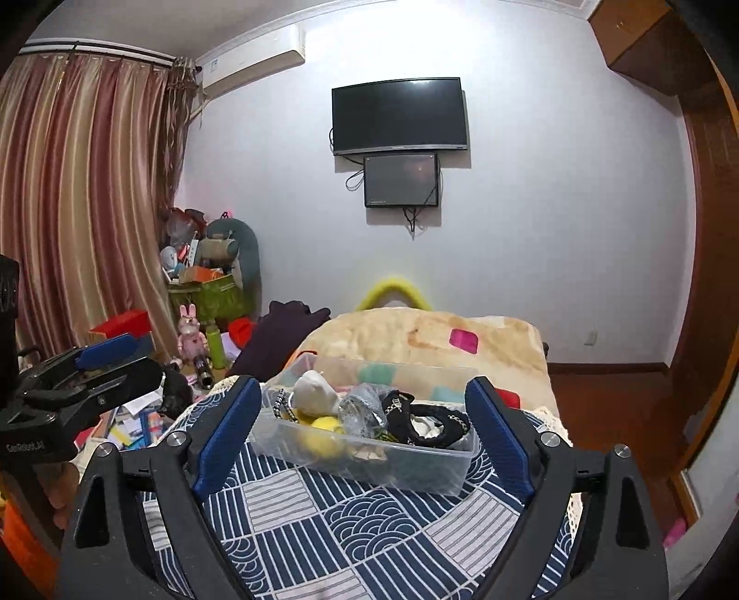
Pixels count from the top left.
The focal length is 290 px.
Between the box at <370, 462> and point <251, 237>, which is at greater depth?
Point <251, 237>, I'd say.
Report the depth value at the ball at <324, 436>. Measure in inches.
The camera is 10.1 in from the ball at <324, 436>.
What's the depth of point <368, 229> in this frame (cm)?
158.0 cm from the camera.
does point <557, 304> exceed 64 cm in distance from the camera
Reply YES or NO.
YES.
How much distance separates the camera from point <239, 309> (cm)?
Maybe 172.3 cm.
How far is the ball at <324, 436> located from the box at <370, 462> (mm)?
About 52 mm apart.
